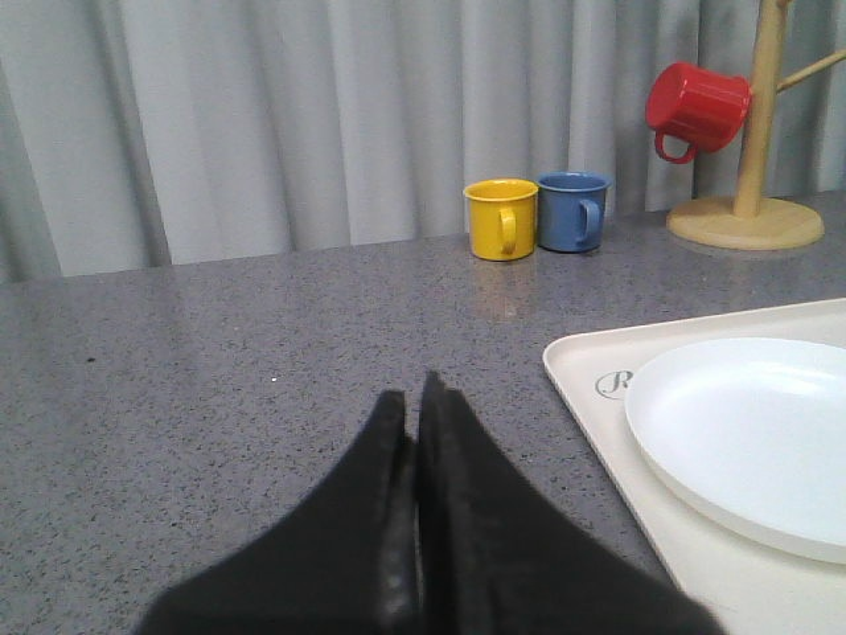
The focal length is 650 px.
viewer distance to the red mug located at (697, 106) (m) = 0.61
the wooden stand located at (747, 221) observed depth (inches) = 27
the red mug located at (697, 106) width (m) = 0.09
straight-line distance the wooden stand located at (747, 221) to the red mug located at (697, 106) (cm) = 15
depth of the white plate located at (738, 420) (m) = 0.39
